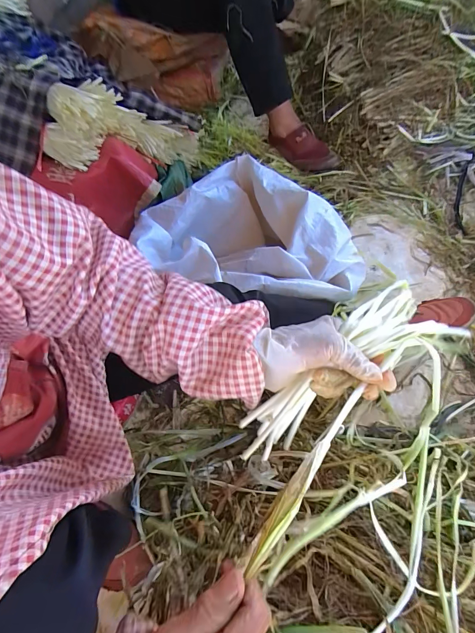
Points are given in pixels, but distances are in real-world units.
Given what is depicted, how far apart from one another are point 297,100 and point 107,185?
2.413 ft

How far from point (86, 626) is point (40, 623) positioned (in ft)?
0.101

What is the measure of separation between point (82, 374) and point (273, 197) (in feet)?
1.699

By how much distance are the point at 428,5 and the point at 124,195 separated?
87.2 cm

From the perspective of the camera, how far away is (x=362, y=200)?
87.7 cm

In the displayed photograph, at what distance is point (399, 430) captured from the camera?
0.605 meters

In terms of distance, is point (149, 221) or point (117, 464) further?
point (149, 221)

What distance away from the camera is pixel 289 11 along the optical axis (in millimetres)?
1145

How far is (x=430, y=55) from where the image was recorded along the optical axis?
0.887 m

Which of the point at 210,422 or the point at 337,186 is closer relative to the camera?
the point at 210,422

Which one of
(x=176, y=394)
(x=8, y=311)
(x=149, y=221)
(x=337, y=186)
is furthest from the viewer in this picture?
(x=337, y=186)

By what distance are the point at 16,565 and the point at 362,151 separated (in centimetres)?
110.5

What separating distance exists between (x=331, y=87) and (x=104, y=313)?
39.17 inches

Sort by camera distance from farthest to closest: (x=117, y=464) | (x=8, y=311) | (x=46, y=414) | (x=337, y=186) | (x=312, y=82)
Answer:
(x=312, y=82) → (x=337, y=186) → (x=117, y=464) → (x=46, y=414) → (x=8, y=311)

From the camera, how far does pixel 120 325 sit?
1.024 ft

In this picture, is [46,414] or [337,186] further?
[337,186]

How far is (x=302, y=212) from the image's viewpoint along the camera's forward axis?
0.635 meters

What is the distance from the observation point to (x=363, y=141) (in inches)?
37.45

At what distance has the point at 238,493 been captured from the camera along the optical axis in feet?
1.419

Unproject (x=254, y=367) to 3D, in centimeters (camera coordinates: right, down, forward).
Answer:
(1.4, 4.3, 27.5)

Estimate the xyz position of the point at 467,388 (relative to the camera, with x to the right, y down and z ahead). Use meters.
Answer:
(0.476, 0.150, 0.677)

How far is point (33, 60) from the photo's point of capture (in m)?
0.645

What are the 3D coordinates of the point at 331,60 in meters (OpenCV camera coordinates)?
(0.255, -0.697, 0.935)
